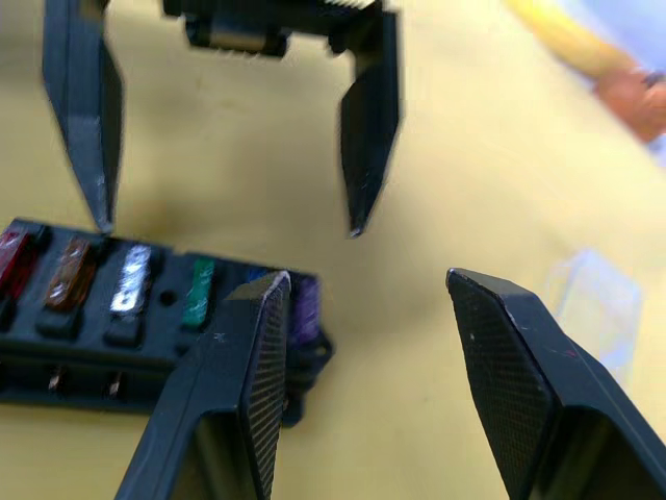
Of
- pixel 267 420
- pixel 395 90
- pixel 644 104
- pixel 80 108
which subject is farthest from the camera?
pixel 644 104

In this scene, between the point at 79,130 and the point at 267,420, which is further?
the point at 79,130

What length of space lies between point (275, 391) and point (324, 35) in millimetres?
122

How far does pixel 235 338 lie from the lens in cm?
6.8

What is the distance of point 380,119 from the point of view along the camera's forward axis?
5.12 inches

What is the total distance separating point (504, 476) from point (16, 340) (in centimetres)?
11.2

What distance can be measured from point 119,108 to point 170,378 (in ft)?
0.297

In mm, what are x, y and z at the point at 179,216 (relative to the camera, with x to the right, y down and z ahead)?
(-58, -13, 155)

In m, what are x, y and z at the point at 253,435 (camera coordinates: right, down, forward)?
(-0.012, 0.028, 0.061)

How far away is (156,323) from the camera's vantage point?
0.112 m

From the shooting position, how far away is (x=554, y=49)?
0.468 meters

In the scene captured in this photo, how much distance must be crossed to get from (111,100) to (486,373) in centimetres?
11.6

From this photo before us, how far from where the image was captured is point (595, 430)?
57 millimetres

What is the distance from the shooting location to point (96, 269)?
11.4 cm

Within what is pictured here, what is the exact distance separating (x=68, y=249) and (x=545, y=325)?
0.385 feet

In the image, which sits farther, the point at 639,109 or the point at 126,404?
the point at 639,109

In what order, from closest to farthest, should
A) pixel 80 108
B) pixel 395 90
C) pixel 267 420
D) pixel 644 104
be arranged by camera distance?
pixel 267 420
pixel 80 108
pixel 395 90
pixel 644 104

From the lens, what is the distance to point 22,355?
0.102 metres

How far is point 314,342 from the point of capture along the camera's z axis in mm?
121

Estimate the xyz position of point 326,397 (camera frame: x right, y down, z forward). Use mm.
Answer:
(-3, 49, 136)

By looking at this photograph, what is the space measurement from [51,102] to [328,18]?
86mm

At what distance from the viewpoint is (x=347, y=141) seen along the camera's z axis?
5.69 inches

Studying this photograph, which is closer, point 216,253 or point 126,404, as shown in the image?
point 126,404
